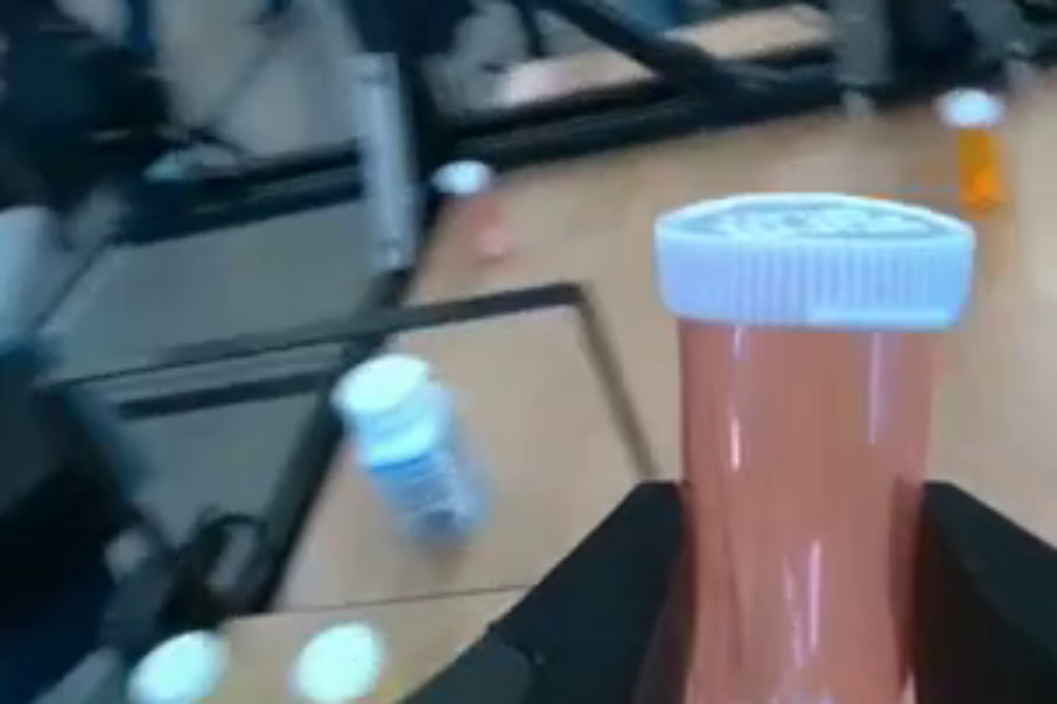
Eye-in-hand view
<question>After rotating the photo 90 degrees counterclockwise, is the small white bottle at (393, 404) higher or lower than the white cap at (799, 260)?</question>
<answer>Lower</answer>
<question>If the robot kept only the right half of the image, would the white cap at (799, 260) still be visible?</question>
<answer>Yes</answer>
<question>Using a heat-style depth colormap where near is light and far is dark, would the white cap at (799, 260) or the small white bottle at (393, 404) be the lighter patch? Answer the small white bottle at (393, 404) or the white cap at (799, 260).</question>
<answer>The white cap</answer>
